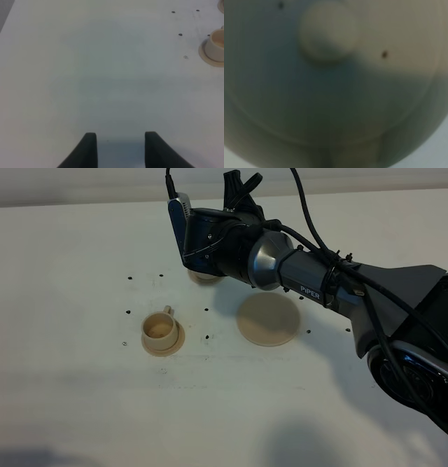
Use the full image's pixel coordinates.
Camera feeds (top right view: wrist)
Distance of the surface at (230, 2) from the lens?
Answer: Approximately 171 mm.
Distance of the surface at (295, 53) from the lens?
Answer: Approximately 182 mm.
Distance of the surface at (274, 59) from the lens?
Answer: Approximately 181 mm.
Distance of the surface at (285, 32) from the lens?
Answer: Approximately 179 mm.
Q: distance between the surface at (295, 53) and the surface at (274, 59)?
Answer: Approximately 10 mm.
